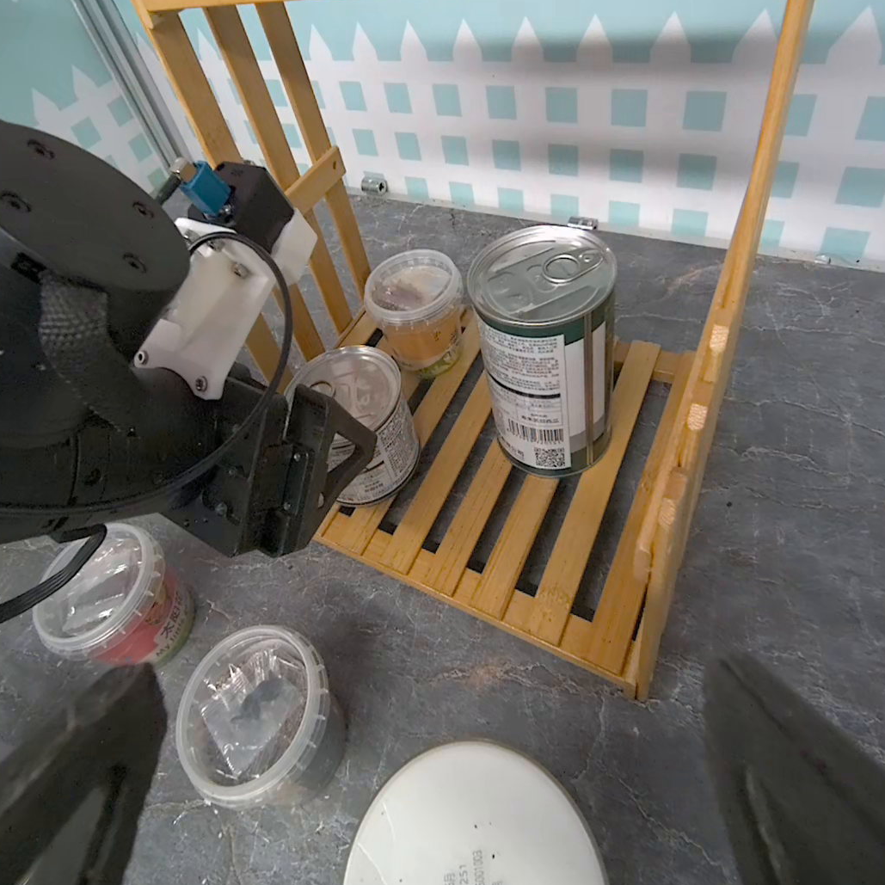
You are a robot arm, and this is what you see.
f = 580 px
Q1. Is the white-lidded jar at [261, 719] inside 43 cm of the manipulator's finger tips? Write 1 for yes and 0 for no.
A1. 1

